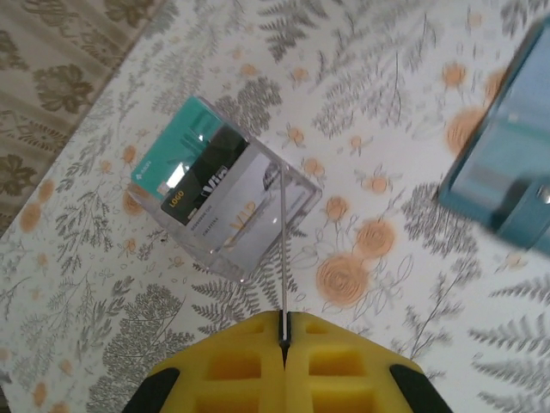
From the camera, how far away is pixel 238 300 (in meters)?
0.291

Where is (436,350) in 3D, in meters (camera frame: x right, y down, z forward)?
(0.108, 0.098, 0.226)

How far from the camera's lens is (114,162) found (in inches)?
15.38

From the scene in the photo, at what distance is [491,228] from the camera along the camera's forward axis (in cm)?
22.5

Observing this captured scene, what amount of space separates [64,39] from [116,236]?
0.810 feet

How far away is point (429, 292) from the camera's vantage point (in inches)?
9.28

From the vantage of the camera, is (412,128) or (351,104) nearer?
(412,128)

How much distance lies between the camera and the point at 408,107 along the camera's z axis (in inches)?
10.63

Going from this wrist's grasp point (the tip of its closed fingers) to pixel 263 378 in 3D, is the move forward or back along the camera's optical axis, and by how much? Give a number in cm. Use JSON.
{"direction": "back", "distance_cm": 3.3}

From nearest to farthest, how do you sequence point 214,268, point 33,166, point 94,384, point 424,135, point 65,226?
point 424,135 < point 214,268 < point 94,384 < point 65,226 < point 33,166

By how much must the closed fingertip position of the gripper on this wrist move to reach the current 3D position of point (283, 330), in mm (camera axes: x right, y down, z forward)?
(-1, -6, -16)

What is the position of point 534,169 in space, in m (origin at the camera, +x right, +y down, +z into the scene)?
(0.169, -0.025, 0.218)

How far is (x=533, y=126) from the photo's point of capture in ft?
0.735

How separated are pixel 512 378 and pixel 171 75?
0.415 meters

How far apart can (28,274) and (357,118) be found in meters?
0.425

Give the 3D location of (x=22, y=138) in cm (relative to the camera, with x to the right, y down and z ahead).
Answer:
(-32.9, -8.8, 42.7)

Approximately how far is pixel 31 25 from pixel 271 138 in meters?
0.305

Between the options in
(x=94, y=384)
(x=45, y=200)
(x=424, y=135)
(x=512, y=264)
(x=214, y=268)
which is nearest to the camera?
(x=512, y=264)

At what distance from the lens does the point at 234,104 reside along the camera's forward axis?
0.340m

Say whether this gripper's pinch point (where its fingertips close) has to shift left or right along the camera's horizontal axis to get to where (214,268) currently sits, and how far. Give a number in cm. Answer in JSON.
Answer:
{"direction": "left", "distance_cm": 5.5}

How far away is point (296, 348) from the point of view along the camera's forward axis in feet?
0.231

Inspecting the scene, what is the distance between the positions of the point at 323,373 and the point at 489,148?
223 mm

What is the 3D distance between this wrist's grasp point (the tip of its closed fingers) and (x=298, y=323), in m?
0.013

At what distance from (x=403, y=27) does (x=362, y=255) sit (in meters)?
0.199

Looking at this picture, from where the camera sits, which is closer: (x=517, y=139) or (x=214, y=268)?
(x=517, y=139)

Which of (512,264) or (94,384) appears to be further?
(94,384)

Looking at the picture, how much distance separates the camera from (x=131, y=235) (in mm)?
356
